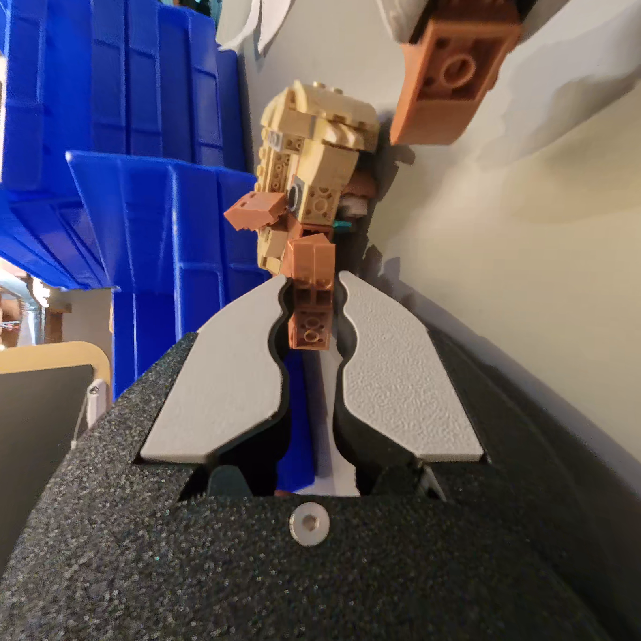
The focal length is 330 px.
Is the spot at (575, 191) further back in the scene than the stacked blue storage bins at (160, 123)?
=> No.
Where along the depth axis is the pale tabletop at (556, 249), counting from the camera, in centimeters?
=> Maybe 8.2 cm.
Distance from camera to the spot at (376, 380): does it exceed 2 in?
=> Yes.
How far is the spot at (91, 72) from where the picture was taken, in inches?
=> I'd say 9.6 in.
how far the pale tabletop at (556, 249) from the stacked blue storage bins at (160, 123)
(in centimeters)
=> Approximately 30.1 cm.
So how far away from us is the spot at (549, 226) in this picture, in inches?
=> Somewhere near 3.3 in.
